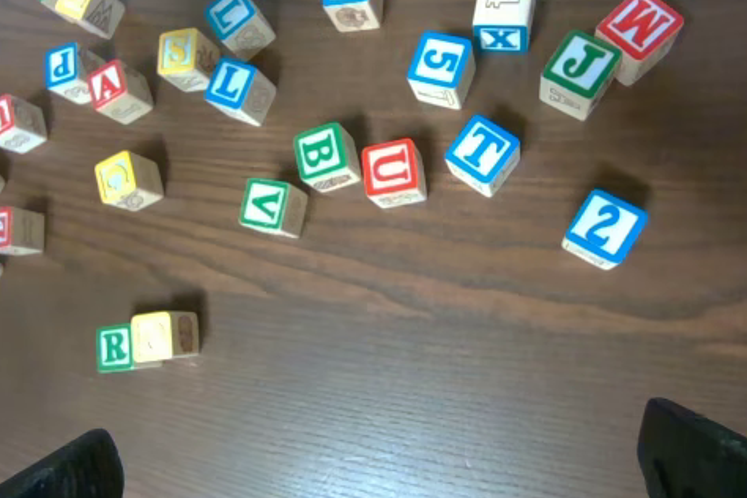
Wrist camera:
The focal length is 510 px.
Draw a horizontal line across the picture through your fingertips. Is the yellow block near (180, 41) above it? yes
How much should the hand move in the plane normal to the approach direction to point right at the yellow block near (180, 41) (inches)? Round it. left: 5 in and up: 3 in
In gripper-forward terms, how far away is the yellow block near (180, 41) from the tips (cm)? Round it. approximately 30 cm
